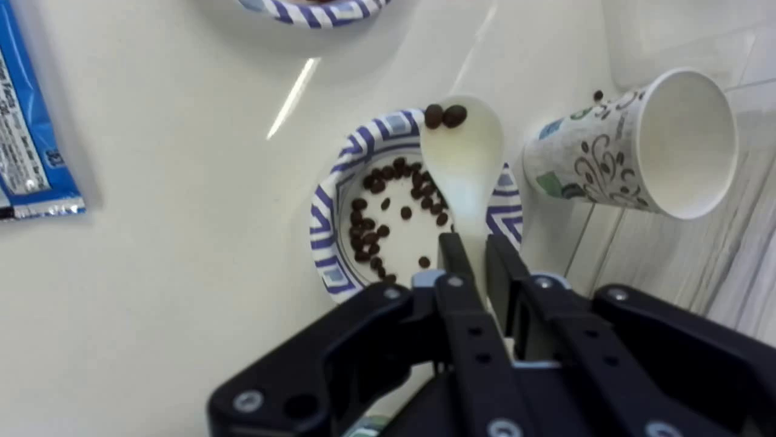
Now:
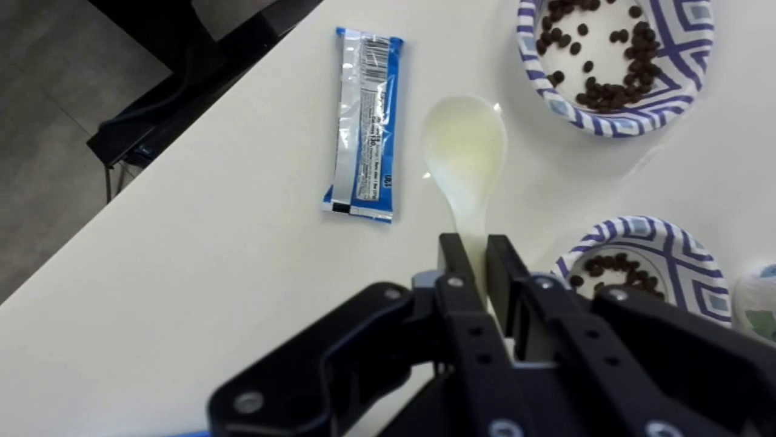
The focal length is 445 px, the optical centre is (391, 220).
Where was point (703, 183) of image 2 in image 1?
[461, 57]
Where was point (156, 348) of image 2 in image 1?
out of view
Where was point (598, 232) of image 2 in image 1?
[352, 143]
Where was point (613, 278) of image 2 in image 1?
[399, 188]
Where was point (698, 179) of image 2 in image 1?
[455, 54]
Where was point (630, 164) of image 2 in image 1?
[377, 55]
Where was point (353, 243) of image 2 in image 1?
[46, 255]
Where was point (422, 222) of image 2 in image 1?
[139, 196]
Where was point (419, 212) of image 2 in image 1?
[129, 184]
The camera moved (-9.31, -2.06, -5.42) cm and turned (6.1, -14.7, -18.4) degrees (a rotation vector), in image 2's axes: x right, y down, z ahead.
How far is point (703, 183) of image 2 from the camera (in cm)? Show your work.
Match in image 1: (461, 57)
Lens distortion: small
Without the rotation = (461, 57) rotated by (-6.1, 14.7, 18.4) degrees = (625, 147)
Disparity in x = 625 - 703 = -78 px
Pixels from centre = 625 - 391 = 234 px
Depth = (focal length * move right - pixels from centre * move ahead) / disparity = (445 * (-9.31) - 234 * (-5.42)) / (-78) = (-4142.95 - (-1268.28)) / (-78) = -2874.67 / (-78) = 36.9 cm
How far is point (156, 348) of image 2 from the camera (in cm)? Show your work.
Match in image 1: out of view, so can't triangulate
Depth by eye: about 32.4 cm
